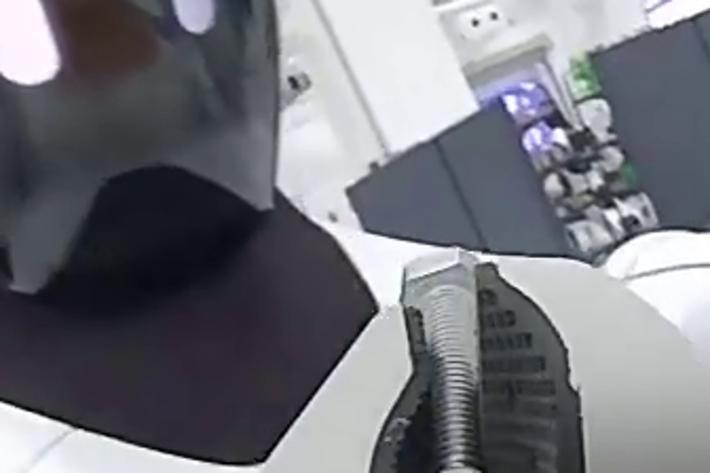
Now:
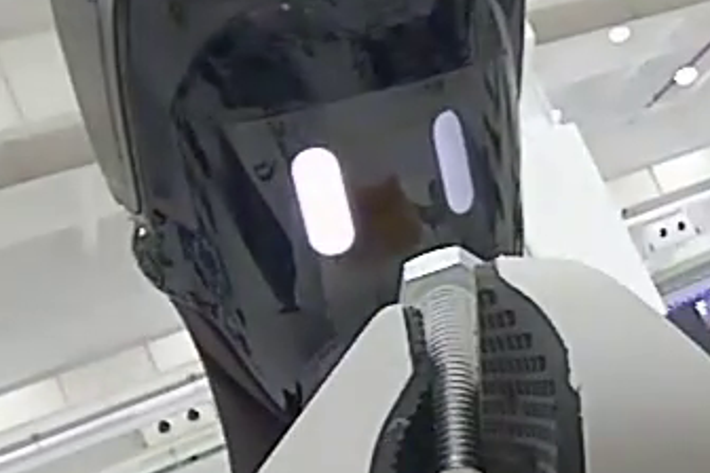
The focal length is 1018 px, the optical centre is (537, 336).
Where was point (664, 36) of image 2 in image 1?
out of view
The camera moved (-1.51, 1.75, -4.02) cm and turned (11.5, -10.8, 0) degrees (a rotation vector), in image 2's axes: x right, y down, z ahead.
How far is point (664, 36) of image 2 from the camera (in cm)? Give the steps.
Match in image 1: out of view, so can't triangulate
Estimated depth ≈ 619.3 cm
